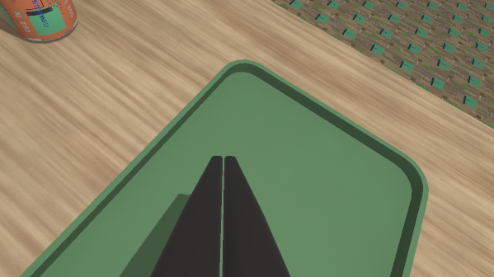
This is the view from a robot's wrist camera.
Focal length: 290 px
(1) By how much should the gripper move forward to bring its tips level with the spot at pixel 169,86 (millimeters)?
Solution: Something like 115 mm.
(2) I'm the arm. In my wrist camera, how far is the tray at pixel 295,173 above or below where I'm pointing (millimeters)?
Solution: Offset is 32 mm down.
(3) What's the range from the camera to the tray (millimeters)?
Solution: About 223 mm from the camera.
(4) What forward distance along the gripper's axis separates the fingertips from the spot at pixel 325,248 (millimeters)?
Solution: Still 43 mm.
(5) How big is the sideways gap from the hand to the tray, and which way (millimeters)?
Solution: Should be 55 mm right.
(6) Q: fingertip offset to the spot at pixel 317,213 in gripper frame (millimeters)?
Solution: You'd move 68 mm right, 55 mm down and 58 mm forward.
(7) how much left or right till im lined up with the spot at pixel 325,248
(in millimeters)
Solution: Just about 69 mm right.
